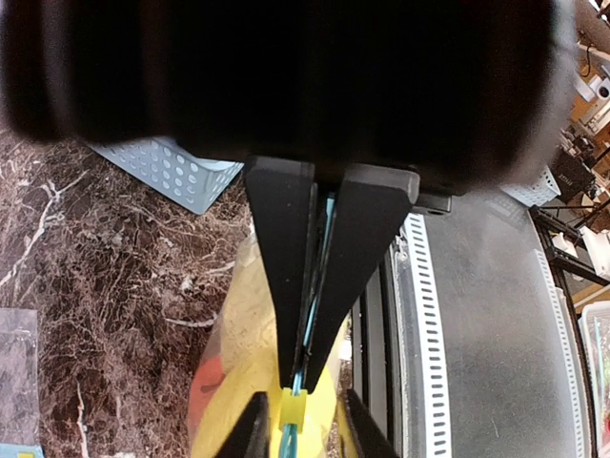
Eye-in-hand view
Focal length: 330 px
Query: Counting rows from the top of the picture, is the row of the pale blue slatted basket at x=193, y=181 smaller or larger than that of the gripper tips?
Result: smaller
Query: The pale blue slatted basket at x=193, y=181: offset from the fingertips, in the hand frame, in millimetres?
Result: left by 96, up by 13, forward by 212
